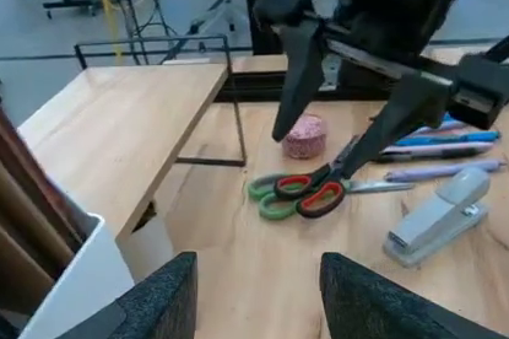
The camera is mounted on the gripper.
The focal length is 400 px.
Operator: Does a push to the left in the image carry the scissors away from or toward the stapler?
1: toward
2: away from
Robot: 2
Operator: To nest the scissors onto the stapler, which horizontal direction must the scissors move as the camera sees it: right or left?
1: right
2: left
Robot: 1
